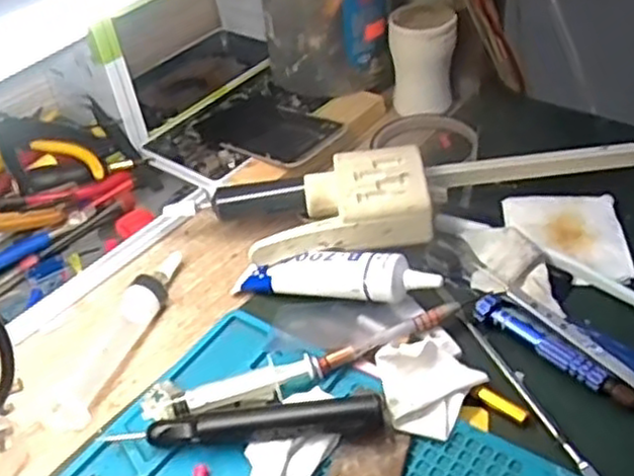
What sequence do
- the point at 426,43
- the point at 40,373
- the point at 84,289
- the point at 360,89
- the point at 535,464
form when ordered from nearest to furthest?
1. the point at 535,464
2. the point at 40,373
3. the point at 84,289
4. the point at 426,43
5. the point at 360,89

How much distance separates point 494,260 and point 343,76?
242 mm

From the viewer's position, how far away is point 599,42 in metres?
1.21

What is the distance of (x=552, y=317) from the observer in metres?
0.42

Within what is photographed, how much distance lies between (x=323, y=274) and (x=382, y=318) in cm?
4.7

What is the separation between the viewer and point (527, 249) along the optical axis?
1.525ft

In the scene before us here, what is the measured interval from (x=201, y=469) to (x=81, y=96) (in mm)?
367

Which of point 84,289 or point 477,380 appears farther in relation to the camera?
point 84,289

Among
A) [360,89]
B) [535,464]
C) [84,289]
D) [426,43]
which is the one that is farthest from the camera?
[360,89]

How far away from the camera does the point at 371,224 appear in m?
0.47

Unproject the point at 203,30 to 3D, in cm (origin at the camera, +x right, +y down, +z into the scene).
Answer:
(-11.6, -21.2, 75.3)

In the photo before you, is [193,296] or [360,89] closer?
[193,296]

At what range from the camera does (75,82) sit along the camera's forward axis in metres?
0.62

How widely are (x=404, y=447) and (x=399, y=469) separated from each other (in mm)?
13

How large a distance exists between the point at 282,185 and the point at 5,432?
23.0 cm

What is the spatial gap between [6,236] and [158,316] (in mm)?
151

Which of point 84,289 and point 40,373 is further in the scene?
point 84,289

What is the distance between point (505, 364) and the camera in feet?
1.37

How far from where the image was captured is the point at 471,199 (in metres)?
0.53

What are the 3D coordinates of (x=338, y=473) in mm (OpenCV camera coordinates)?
(11, 121, 375)

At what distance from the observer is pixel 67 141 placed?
583 mm

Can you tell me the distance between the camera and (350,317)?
0.46m

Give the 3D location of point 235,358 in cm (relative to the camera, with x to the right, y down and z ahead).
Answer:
(-4.9, 7.2, 44.1)
